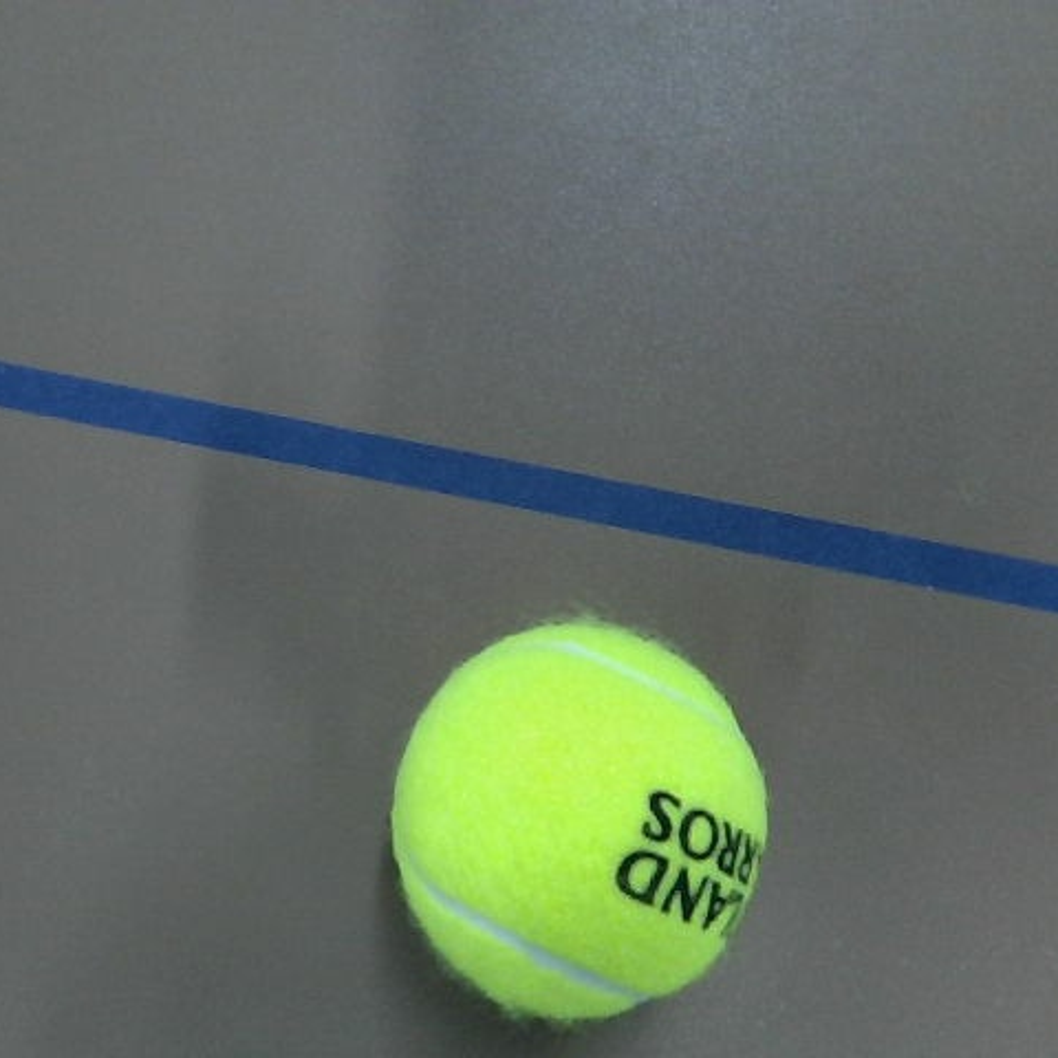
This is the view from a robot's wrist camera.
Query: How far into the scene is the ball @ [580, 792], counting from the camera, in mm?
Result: 161 millimetres
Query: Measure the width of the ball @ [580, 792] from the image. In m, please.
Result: 0.066 metres
